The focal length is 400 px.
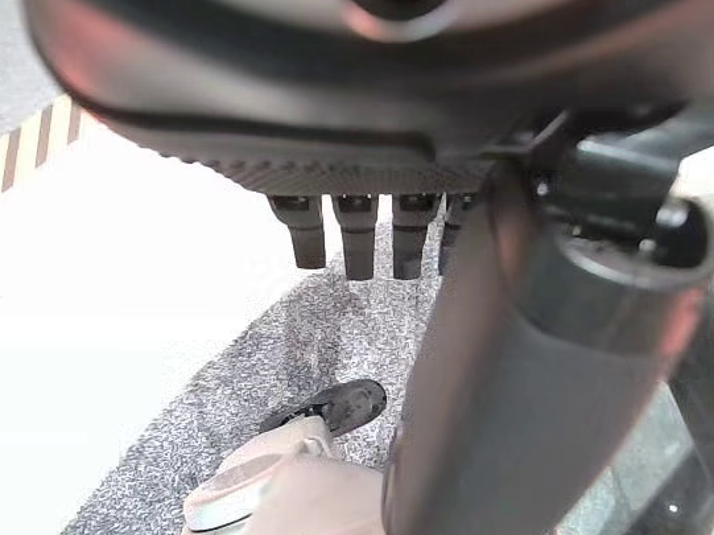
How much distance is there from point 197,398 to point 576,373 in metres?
0.58

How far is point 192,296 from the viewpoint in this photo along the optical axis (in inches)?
23.30

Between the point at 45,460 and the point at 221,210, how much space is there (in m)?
0.39

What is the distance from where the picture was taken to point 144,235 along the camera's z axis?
61.2cm

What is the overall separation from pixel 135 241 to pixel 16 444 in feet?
0.95

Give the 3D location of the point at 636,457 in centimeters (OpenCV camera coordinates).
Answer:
(44.6, 30.3, 58.3)

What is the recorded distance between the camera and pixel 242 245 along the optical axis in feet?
2.04

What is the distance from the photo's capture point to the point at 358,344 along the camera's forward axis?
23.42 inches

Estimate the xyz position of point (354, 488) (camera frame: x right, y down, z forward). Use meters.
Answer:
(-0.001, 0.099, 0.174)

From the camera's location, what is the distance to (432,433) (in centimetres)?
6.2

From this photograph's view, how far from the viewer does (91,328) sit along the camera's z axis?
56.6 cm

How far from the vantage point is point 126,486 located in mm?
511

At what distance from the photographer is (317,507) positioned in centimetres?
16.1

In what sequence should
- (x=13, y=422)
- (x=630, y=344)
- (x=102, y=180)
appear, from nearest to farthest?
(x=630, y=344)
(x=13, y=422)
(x=102, y=180)

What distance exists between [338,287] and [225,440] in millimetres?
262

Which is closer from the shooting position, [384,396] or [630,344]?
[630,344]

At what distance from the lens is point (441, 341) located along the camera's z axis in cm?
6.0

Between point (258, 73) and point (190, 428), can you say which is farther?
point (190, 428)

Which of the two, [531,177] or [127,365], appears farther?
[127,365]

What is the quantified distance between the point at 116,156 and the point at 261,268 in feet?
0.91

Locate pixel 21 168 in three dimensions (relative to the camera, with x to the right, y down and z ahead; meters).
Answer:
(-0.480, -0.141, 0.625)

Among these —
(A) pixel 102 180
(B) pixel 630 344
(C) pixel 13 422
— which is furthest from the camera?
(A) pixel 102 180

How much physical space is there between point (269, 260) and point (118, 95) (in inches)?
22.57
